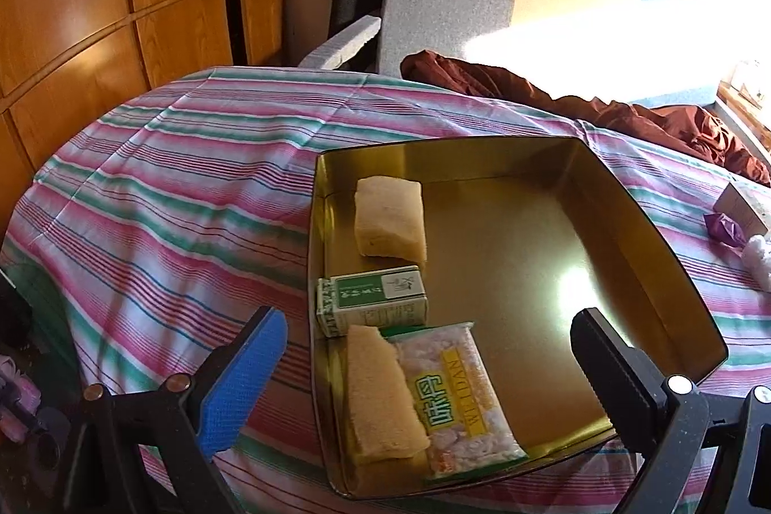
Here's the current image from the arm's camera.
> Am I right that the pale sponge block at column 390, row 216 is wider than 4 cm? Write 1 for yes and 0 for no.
1
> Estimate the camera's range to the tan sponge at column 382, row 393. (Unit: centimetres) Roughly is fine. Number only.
15
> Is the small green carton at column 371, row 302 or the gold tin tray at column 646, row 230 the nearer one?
small green carton
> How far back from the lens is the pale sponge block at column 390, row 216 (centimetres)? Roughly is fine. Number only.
27
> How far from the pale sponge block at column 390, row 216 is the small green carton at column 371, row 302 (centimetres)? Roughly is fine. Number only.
8
